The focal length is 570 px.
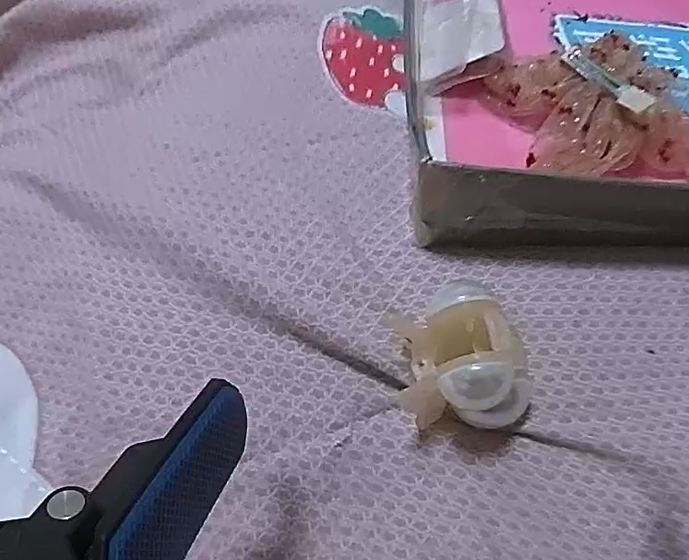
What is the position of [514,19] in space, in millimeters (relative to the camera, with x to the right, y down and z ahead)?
(87, -140, 272)

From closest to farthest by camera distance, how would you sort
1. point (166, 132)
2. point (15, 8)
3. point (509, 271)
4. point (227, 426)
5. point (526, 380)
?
point (227, 426)
point (526, 380)
point (509, 271)
point (166, 132)
point (15, 8)

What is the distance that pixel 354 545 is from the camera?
14.4 cm

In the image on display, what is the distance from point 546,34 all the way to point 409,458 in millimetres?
226

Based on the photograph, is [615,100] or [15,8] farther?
[15,8]

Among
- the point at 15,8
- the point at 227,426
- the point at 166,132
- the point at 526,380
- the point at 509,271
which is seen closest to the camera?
the point at 227,426

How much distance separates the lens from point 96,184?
215 mm

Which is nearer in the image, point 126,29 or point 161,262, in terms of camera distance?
point 161,262

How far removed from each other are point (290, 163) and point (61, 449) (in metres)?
0.134

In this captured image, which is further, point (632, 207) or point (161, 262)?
point (161, 262)

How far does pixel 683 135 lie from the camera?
0.191 metres

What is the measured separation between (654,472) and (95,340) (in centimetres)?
18.2

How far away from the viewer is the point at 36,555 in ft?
0.214

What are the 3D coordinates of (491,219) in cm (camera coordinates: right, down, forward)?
(4.8, -2.0, 18.0)

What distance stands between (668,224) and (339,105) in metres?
0.142

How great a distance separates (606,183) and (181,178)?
155 millimetres

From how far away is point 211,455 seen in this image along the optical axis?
0.105 m

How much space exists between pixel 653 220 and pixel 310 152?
5.16 inches

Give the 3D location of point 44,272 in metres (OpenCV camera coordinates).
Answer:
(-0.114, 0.000, 0.193)

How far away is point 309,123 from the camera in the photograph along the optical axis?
229mm

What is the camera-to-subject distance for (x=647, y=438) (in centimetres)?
15.2

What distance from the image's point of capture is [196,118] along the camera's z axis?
9.20 inches

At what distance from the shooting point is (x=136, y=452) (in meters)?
0.092
